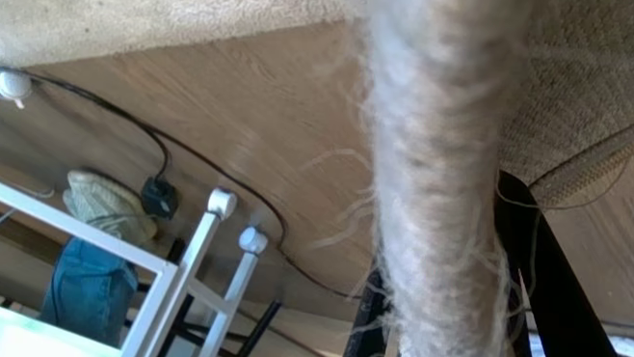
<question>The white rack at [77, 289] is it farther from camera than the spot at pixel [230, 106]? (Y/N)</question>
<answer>Y</answer>
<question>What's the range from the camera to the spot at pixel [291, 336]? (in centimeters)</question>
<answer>Depth: 184.2 cm.</answer>
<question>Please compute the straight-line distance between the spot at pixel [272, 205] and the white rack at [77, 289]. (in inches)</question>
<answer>Best guess: 18.7 in.</answer>
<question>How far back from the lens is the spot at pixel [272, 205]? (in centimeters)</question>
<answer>Maybe 101.4 cm.</answer>
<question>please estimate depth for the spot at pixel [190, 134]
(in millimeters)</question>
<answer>877 mm or so.</answer>
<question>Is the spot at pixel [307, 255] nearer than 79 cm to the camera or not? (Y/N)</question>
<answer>N</answer>
